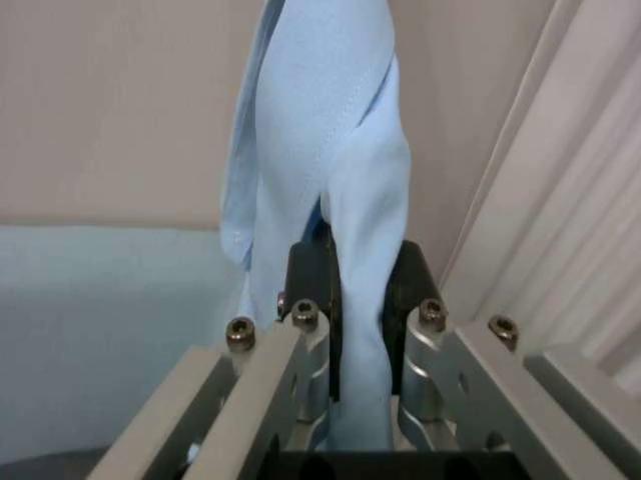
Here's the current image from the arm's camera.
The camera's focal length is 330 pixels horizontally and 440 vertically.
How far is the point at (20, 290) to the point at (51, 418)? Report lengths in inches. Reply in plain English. I get 9.1 inches.
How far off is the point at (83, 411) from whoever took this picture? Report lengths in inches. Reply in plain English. Maybe 25.4 inches.
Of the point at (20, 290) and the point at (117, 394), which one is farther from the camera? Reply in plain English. Farther: the point at (117, 394)
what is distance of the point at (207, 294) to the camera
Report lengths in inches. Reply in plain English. I'd estimate 24.1 inches.
